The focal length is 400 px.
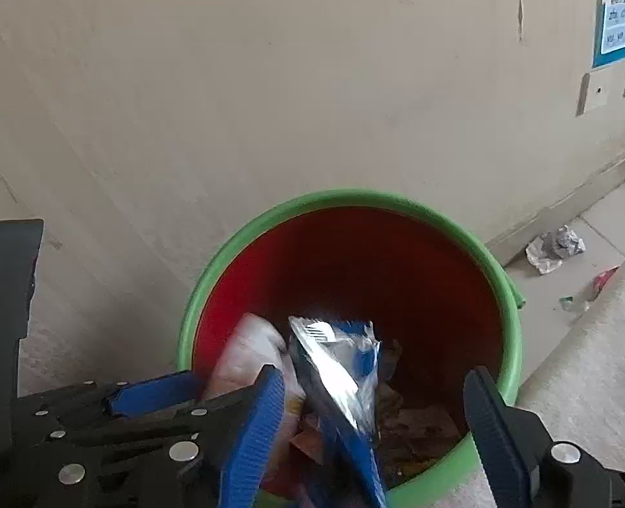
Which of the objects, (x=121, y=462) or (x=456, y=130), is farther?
(x=456, y=130)

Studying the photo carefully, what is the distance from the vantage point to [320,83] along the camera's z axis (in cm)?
36.8

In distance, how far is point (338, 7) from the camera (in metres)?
0.318

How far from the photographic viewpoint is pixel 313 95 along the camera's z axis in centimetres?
37.4

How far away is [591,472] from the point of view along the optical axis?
54mm

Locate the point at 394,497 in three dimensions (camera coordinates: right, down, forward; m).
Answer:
(0.037, 0.120, 0.167)

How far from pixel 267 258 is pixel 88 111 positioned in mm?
210

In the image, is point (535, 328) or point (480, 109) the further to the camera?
point (535, 328)

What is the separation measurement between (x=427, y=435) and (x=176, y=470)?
14.09 inches

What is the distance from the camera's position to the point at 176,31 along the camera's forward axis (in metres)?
0.281

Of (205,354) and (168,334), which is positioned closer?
(205,354)

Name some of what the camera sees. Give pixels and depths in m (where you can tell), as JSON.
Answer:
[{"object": "red bucket", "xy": [352, 289], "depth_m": 0.395}, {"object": "blue packet", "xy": [336, 390]}]

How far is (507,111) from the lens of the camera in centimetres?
48.9

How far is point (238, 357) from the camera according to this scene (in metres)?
0.201

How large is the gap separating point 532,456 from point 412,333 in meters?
0.342

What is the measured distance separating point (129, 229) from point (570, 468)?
411 millimetres

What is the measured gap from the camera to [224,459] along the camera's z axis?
0.234ft

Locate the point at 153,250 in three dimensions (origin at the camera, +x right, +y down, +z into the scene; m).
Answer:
(-0.175, -0.005, 0.412)
